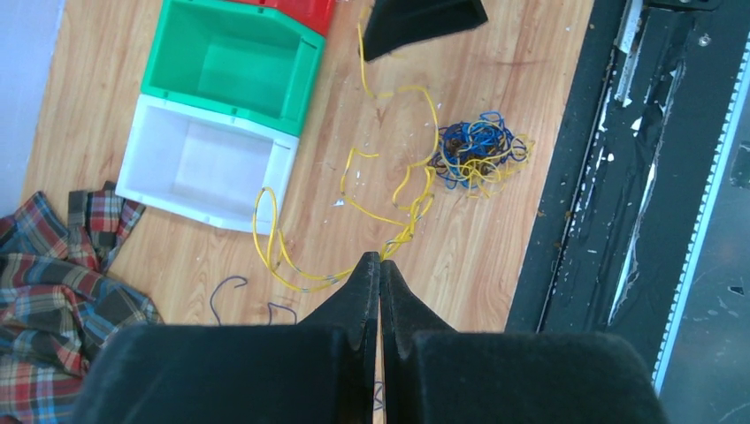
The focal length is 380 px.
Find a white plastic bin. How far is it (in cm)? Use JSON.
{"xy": [204, 156], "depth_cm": 50.2}
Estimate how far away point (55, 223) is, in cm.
53.4
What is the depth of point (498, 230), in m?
0.436
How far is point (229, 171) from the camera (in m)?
0.495
